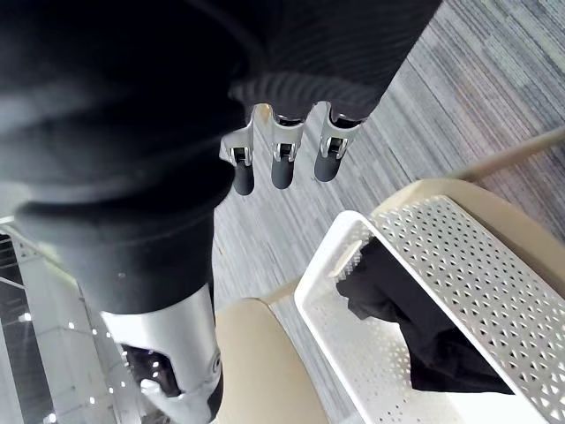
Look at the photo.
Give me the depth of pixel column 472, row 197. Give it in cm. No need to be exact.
35
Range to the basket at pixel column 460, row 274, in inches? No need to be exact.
11
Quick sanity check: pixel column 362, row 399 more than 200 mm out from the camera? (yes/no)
yes
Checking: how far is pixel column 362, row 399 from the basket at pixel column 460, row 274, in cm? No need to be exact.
26
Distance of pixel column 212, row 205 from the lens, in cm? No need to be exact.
6
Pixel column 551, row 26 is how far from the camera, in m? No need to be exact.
0.45
